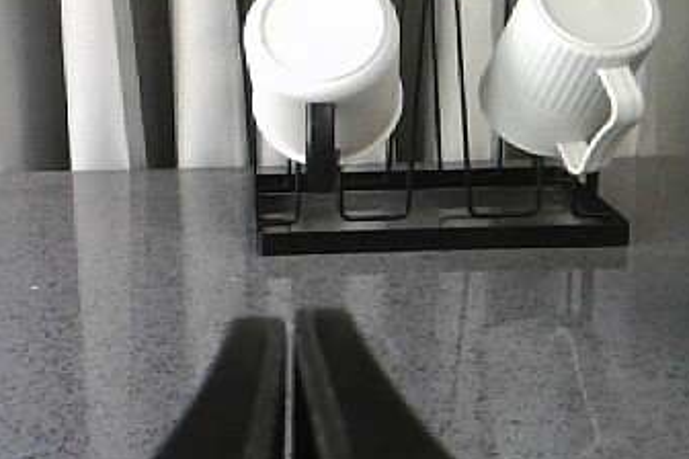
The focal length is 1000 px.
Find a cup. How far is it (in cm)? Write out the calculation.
Pixel: (560, 93)
Edge pixels: (505, 26), (640, 90)
Span in pixels = sqrt((640 - 505)^2 + (90 - 26)^2) = 149 px
True span: about 8.6 cm
Depth = focal length * true span / span in pixels = 1000 * 8.6 / 149 = 57.7 cm
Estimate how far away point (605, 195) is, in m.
0.703
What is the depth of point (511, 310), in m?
0.519
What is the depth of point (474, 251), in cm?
59.9
